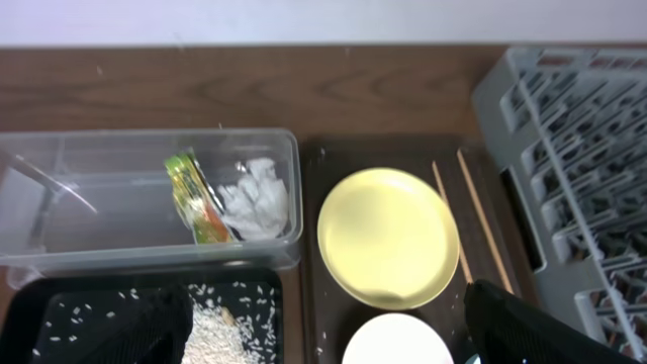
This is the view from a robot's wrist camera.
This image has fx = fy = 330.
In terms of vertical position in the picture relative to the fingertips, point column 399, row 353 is further down.
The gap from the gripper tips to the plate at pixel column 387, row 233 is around 35 centimeters.
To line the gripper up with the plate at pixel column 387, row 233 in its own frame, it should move 8 centimeters right and 18 centimeters down.
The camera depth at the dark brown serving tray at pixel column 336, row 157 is 48 centimeters.
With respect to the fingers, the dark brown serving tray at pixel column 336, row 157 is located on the right.
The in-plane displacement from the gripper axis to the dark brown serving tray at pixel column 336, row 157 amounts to 1 centimeter to the right and 10 centimeters down.
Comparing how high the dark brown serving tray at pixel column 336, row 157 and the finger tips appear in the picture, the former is higher.
